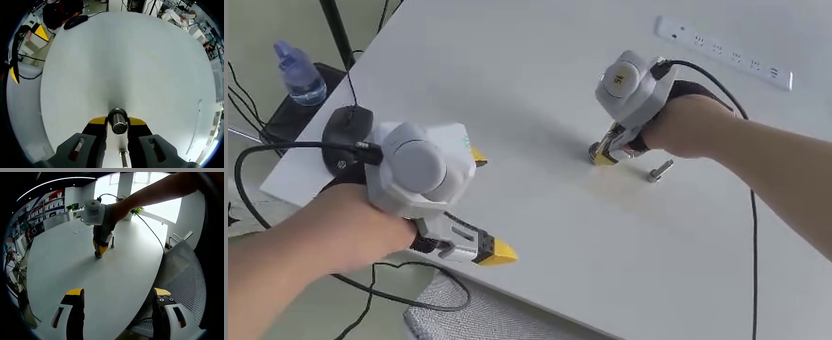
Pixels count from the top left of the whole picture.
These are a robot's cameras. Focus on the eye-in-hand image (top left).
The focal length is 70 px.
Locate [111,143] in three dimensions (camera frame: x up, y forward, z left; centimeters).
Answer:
(-12.8, 12.8, 0.9)

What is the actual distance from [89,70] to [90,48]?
65 millimetres

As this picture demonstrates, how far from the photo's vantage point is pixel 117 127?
0.076m

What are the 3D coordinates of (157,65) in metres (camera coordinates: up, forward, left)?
(0.051, 0.162, -0.109)

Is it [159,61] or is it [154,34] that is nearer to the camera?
[159,61]

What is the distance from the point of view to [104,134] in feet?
0.228

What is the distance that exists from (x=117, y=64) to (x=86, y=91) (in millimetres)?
89

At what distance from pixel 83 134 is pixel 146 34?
0.921ft

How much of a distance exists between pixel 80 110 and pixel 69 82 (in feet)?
0.232

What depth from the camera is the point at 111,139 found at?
13.0cm

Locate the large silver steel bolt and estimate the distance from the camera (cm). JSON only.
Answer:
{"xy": [119, 123], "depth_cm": 7.7}

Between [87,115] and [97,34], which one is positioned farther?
[97,34]

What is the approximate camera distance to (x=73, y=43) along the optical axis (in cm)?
17.5

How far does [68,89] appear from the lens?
14.9cm

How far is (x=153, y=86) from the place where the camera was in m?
0.151

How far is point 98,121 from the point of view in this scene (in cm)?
8.5

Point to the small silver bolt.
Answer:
[122, 156]

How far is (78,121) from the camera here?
0.448ft

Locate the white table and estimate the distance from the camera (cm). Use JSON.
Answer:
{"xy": [126, 62], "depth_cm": 16.1}

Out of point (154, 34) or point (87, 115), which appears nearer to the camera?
point (87, 115)
